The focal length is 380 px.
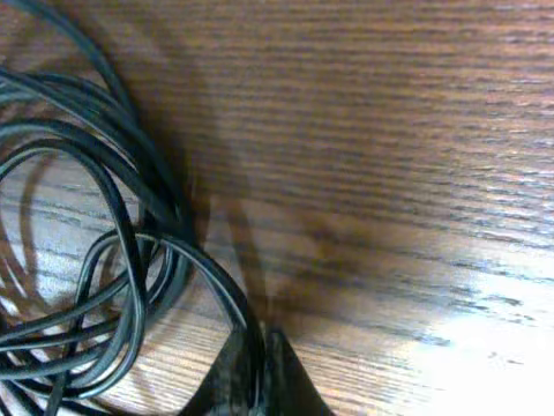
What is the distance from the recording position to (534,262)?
0.081m

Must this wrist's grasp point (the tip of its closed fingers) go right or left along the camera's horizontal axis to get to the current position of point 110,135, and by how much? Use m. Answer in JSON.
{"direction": "left", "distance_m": 0.038}

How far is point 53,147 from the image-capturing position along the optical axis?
9.5cm

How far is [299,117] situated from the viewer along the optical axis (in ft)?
0.287

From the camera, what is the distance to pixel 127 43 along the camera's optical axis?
0.095 meters

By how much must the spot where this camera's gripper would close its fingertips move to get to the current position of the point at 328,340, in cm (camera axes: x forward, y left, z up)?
(0.3, -1.7, 0.0)

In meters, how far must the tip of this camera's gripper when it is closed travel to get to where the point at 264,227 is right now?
0.030

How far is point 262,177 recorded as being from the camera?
93 millimetres

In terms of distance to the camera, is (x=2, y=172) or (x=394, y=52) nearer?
(x=394, y=52)

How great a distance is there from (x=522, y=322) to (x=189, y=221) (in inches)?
3.22

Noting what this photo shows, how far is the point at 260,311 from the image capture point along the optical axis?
10.1 cm

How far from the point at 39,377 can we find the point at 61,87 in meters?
0.098

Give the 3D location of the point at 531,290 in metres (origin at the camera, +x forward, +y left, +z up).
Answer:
(0.082, -0.055, -0.018)

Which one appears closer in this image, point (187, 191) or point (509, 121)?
point (509, 121)

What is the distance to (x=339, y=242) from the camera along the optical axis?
0.091 meters

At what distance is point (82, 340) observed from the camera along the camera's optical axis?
0.370 feet

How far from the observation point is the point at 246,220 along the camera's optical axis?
0.097 metres

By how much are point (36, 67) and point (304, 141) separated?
0.081m

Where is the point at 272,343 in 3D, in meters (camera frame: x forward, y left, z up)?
(0.081, 0.001, -0.029)

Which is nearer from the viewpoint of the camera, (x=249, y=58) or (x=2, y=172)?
(x=249, y=58)

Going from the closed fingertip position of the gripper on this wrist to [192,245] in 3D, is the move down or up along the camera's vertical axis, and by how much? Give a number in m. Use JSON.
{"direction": "up", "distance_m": 0.025}

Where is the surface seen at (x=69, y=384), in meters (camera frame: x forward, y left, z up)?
(0.116, 0.066, -0.056)

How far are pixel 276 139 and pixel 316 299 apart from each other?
4.2cm

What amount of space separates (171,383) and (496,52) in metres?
0.122

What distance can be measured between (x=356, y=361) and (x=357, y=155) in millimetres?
53
